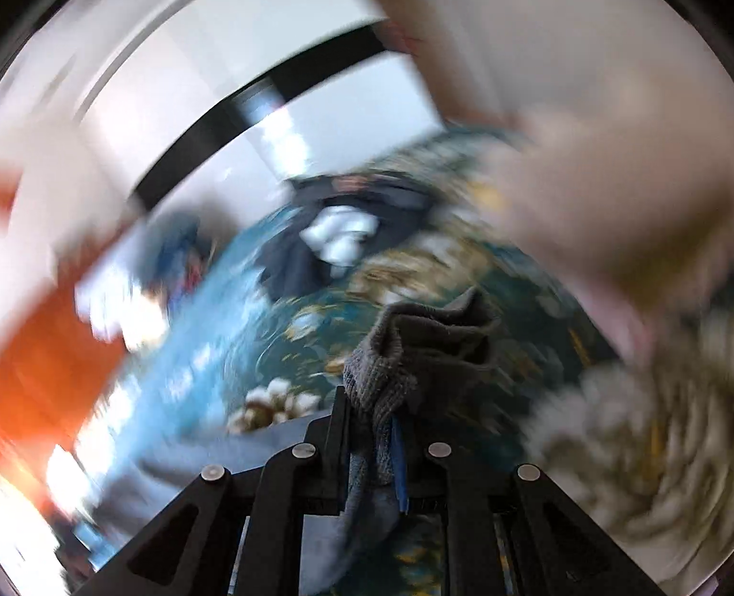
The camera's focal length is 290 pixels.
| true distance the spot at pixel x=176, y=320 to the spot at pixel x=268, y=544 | 127.0 cm. |
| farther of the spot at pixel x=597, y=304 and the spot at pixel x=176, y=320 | The spot at pixel x=176, y=320. |
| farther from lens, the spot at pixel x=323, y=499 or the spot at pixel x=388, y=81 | The spot at pixel x=388, y=81. |
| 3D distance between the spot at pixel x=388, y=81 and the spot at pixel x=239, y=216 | 129.1 cm. |
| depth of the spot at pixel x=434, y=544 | 14.0 cm. |
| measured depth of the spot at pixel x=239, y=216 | 179.9 cm. |
